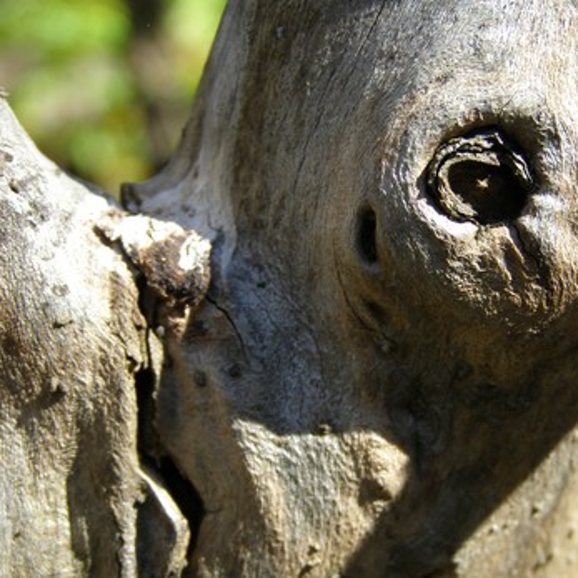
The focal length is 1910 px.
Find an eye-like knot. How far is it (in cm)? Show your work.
Location: (478, 179)
Opposite edges: (427, 169), (532, 187)
Apparent size = √((532 - 427)² + (187 - 169)²) = 107 px
True size ≈ 2.5 cm
Distance from the camera = focal length · true size / apparent size = 1910 · 2.5 / 107 = 44.6 cm
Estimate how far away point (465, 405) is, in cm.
49.2
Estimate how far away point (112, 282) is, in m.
0.480
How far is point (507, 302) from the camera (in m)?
0.457
